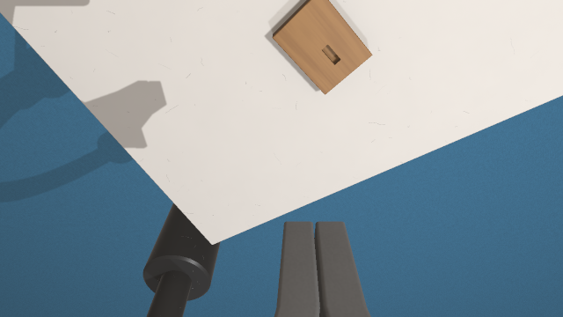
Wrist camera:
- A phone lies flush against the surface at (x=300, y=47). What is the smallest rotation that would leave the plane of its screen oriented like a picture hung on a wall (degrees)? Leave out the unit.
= 90
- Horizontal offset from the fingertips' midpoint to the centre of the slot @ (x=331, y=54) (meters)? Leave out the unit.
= 0.03
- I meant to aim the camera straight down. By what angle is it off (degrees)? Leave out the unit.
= 31
